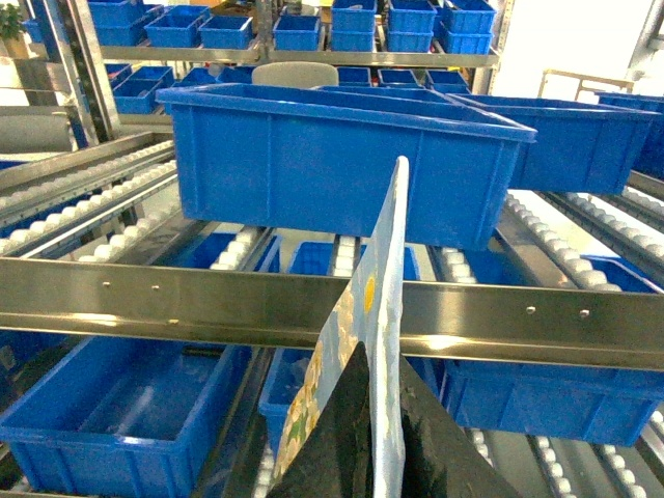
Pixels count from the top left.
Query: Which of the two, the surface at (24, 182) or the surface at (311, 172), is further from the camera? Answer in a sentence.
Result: The surface at (24, 182) is further.
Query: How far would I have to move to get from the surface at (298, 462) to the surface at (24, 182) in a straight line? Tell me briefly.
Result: Around 105.2cm, point to point.
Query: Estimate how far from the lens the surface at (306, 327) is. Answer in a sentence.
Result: The depth is 47.9cm.
